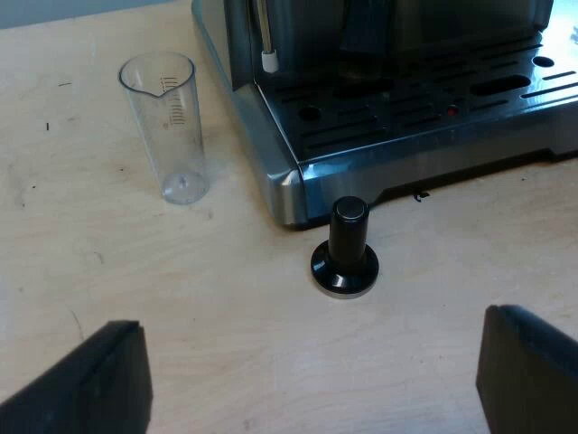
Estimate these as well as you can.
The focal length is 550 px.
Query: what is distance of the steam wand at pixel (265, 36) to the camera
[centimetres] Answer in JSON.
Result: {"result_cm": 41.6}
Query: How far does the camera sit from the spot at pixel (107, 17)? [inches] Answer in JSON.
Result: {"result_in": 25.4}
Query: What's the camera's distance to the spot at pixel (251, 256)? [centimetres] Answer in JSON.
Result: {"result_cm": 41.4}
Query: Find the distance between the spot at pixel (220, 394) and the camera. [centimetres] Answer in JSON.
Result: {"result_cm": 34.2}
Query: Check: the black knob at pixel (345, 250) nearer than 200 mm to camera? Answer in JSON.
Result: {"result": false}
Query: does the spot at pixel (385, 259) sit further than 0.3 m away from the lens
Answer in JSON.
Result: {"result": true}
